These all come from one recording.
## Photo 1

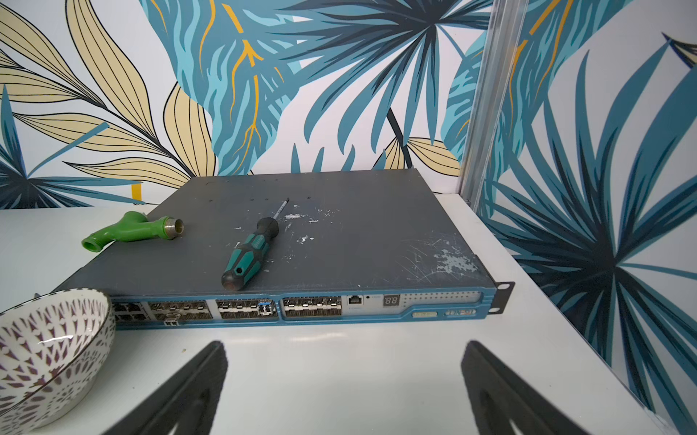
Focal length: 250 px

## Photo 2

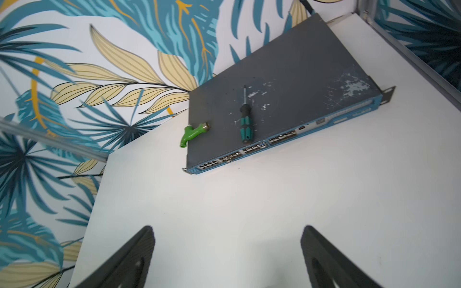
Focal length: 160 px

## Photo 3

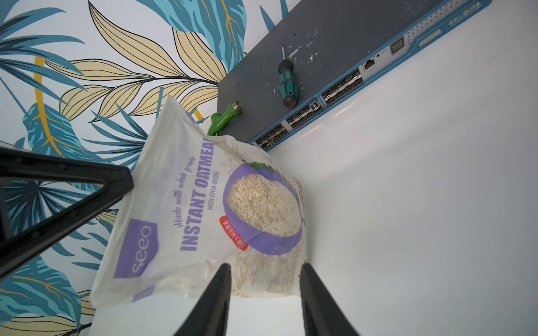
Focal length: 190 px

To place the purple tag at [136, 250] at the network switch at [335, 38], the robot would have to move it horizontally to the right in the image.
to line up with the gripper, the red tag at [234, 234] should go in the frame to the right.
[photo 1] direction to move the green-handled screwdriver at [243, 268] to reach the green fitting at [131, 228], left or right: left
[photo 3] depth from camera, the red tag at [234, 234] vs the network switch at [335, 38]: closer
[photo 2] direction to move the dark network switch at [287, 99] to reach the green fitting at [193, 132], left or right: left
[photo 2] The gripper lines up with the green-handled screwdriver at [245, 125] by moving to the right.
